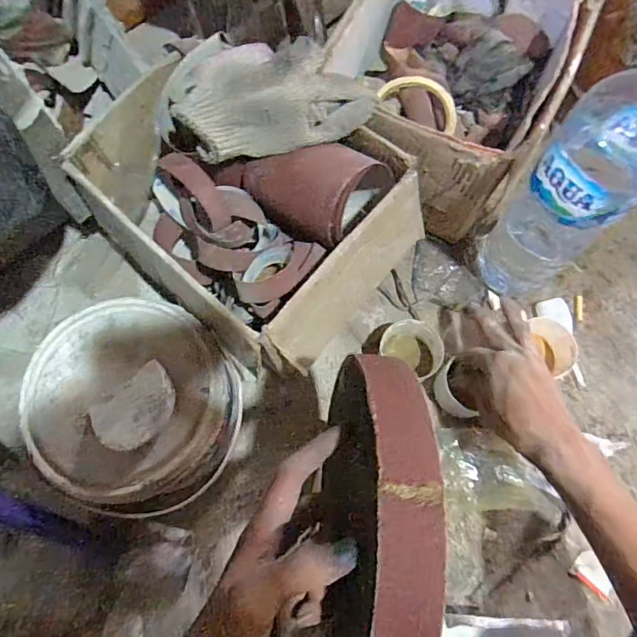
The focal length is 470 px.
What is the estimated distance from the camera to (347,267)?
1.365 ft

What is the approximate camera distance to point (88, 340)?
0.42 metres

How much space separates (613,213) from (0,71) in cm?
50.7

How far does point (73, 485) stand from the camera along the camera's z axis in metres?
0.39

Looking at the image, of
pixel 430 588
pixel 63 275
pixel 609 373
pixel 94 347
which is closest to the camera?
pixel 430 588

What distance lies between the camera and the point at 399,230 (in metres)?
0.46

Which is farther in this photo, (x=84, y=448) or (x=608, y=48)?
(x=608, y=48)

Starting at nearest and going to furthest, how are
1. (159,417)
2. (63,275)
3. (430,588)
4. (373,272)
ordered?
1. (430,588)
2. (159,417)
3. (373,272)
4. (63,275)

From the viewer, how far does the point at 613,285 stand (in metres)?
0.57

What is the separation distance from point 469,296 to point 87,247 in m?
0.48

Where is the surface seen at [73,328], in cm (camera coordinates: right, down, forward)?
(-22.7, 0.9, 42.7)

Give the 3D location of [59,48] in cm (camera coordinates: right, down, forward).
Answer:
(-31.4, -32.9, 55.1)

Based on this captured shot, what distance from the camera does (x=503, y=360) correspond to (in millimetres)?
425

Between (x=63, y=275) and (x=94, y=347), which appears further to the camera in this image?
(x=63, y=275)

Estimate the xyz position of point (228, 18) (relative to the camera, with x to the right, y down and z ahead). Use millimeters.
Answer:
(-90, -301, 458)

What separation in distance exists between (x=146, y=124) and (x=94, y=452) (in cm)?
33.0

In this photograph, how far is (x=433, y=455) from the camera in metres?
0.23

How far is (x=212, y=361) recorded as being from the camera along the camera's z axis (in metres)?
0.42

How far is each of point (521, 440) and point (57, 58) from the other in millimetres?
659

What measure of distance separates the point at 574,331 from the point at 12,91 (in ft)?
2.02

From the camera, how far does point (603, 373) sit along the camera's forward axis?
532mm

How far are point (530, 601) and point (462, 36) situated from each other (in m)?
0.62

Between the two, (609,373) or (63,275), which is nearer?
(609,373)
